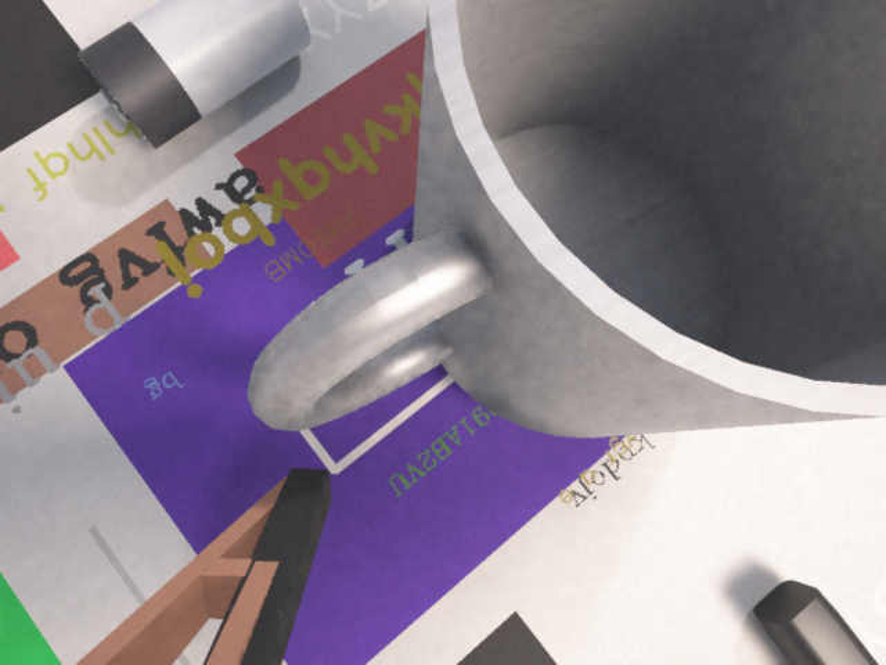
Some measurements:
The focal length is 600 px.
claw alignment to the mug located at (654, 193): right by 2.4 cm, up by 3.9 cm
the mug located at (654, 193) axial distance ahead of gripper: 8.3 cm
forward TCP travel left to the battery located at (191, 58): 6.9 cm
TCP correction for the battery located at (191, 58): left by 9.3 cm, up by 7.1 cm
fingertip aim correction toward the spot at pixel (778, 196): right by 4.4 cm, up by 4.1 cm
